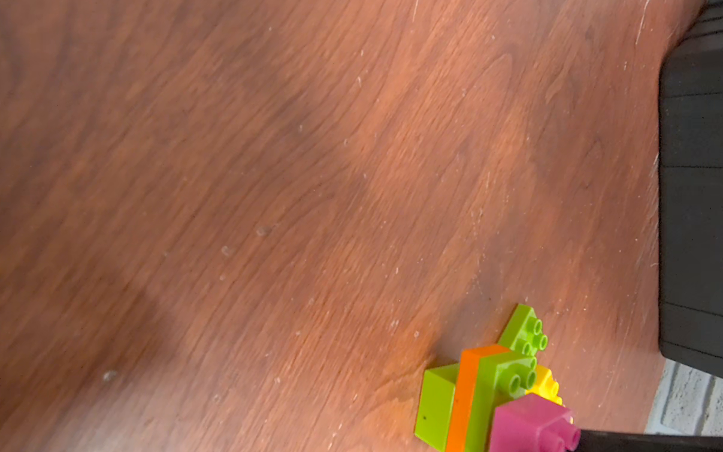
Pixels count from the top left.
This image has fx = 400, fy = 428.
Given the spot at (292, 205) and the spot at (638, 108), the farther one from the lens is the spot at (638, 108).
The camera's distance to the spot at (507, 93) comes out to 212 mm.
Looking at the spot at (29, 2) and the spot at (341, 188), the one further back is the spot at (341, 188).
